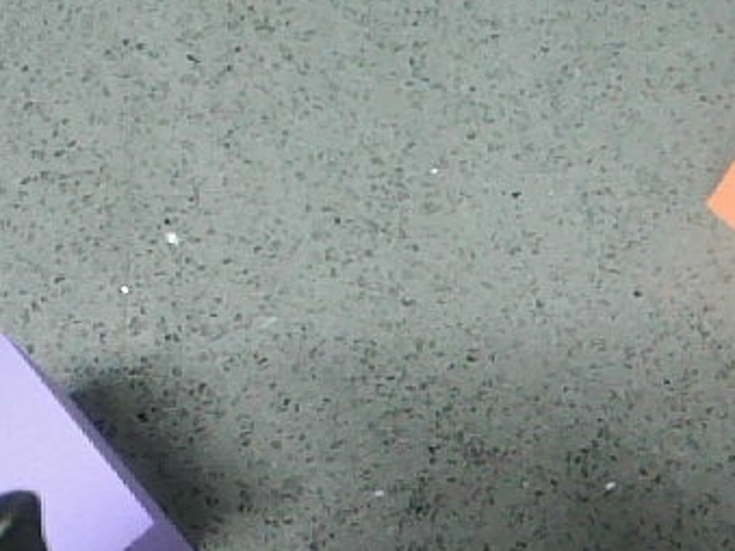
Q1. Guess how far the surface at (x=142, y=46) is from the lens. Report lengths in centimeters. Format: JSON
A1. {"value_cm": 35.1}

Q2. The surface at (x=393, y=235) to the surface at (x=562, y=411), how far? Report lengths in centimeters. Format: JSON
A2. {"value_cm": 7.4}

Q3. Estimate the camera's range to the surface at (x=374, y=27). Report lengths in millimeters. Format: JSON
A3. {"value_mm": 355}

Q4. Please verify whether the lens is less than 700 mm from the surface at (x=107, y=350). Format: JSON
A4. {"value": true}

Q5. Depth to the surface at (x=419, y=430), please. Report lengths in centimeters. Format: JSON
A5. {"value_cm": 30.8}

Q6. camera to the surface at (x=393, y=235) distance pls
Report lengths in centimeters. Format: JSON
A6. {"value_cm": 32.9}

